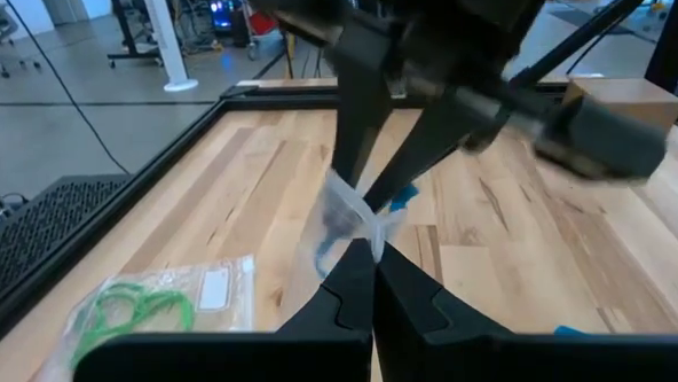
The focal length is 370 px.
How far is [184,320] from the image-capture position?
299 mm

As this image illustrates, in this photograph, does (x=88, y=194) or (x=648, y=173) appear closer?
(x=648, y=173)

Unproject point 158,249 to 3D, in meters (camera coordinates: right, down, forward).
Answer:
(-0.187, 0.061, 0.382)

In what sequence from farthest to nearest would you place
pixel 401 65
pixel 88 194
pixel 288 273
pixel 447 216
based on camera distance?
1. pixel 88 194
2. pixel 447 216
3. pixel 288 273
4. pixel 401 65

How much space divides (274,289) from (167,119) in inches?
108.67

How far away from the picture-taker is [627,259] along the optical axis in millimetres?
330

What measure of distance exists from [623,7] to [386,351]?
66.8 centimetres

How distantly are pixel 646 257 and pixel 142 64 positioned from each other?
4.752 m

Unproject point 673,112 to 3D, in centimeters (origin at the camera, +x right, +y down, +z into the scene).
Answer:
(44.8, -10.4, 49.4)

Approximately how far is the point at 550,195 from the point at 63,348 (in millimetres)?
488

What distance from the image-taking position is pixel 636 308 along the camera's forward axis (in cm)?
28.7

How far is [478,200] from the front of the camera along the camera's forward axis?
0.418 m

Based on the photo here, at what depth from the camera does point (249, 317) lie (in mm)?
299

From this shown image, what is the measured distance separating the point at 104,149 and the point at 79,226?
236.5 cm

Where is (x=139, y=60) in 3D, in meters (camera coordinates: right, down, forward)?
(-2.313, -1.513, 4.280)

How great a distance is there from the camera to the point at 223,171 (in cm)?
51.2

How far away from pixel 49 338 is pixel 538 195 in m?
0.492

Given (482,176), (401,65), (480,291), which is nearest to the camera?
(401,65)

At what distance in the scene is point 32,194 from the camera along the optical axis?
6.467ft

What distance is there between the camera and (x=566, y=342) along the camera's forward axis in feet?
0.114

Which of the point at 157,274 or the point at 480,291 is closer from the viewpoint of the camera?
the point at 480,291

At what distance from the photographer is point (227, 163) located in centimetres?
53.1
